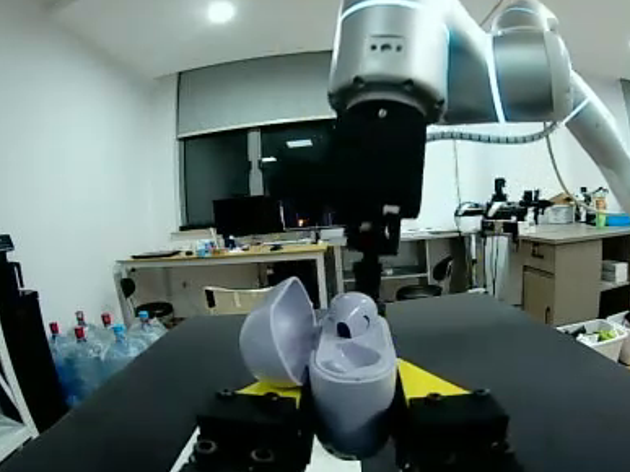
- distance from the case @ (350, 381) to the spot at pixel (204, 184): 325.0 cm
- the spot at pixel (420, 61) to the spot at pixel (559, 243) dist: 168.1 cm
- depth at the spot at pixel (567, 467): 16.1 cm
